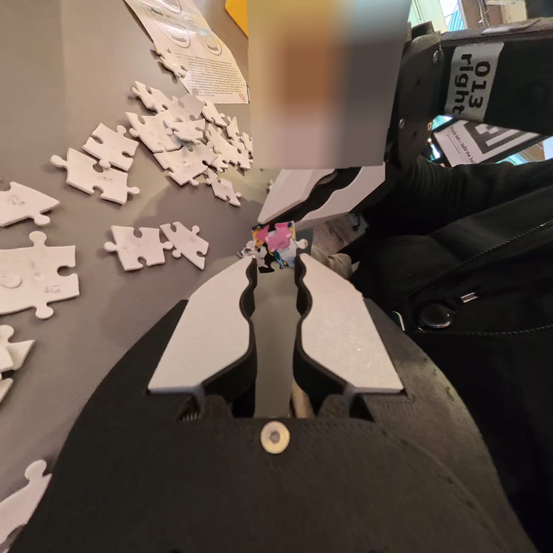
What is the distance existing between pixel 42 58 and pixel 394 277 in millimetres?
347

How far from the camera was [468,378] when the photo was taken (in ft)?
0.631

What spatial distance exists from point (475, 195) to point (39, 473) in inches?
18.86

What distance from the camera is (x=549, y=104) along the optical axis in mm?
117

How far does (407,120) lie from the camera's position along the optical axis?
154mm

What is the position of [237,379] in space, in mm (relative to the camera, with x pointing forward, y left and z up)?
(70, 12, -31)

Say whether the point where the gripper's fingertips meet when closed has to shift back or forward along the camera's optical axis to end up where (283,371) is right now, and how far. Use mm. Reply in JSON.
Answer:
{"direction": "forward", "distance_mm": 60}

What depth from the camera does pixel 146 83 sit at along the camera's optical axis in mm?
201

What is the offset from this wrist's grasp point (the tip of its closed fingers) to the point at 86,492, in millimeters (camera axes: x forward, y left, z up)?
(-101, 35, -49)

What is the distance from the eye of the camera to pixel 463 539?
37 mm

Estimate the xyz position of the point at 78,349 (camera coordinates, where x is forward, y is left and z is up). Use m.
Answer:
(0.110, 0.094, -0.035)

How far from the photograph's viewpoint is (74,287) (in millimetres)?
115

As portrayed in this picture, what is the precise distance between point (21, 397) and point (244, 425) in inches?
4.11

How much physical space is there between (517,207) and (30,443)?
42.4cm

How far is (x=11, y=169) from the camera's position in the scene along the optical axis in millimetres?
115

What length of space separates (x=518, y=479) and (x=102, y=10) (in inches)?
19.31

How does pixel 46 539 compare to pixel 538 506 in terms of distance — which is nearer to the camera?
pixel 46 539

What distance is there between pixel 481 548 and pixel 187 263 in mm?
173

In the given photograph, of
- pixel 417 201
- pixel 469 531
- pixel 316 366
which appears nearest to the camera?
pixel 469 531

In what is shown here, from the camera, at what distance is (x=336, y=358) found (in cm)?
7.0

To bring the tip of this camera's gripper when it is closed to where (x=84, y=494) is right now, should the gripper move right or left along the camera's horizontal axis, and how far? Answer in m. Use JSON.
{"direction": "left", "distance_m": 0.035}

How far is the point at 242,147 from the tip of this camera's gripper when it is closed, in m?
0.199

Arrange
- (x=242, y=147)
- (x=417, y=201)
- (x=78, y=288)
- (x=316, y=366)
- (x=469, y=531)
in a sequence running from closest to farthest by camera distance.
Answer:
(x=469, y=531)
(x=316, y=366)
(x=78, y=288)
(x=242, y=147)
(x=417, y=201)

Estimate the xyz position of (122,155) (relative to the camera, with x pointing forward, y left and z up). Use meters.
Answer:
(0.158, 0.105, 0.082)

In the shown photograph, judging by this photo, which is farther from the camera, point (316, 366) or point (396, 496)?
point (316, 366)

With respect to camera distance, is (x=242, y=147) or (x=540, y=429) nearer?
(x=540, y=429)

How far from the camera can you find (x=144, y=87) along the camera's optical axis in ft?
0.636
